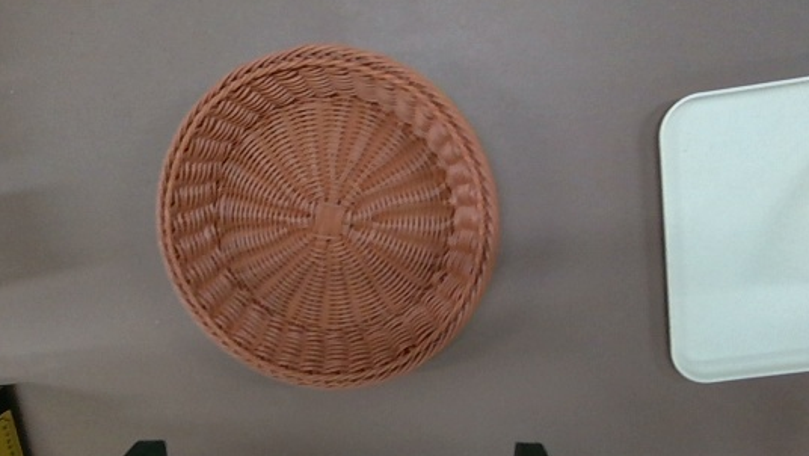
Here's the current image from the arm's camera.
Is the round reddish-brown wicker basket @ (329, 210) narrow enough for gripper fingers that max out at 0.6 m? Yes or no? Yes
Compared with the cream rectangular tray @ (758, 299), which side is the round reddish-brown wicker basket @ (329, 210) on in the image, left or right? left
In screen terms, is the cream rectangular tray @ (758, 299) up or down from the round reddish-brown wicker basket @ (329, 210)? down
